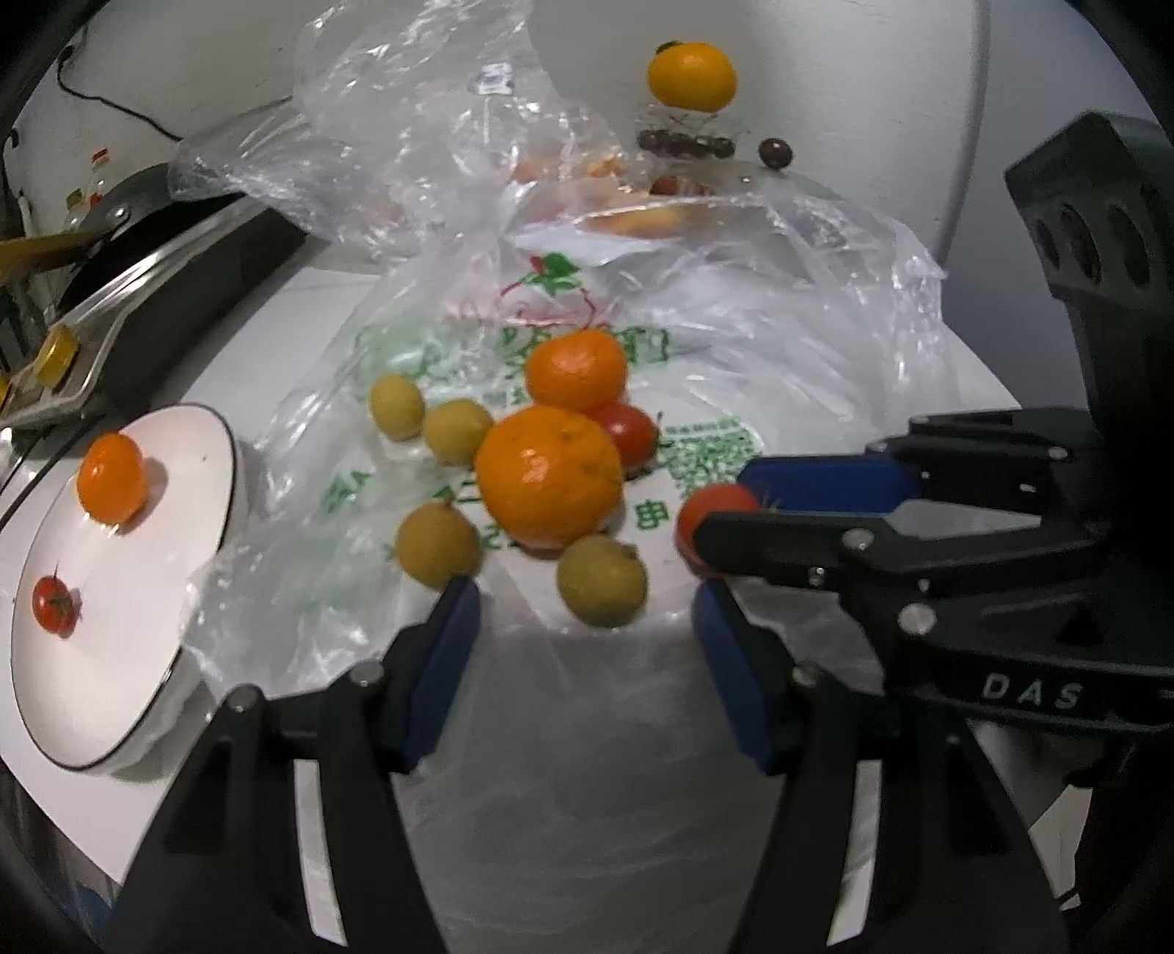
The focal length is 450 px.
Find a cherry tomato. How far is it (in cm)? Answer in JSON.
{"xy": [633, 432], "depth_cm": 15.6}
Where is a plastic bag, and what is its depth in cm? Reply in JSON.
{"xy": [588, 806], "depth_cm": 9.3}
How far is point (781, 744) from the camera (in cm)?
6.1
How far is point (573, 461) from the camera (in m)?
0.123
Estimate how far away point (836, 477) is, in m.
0.122
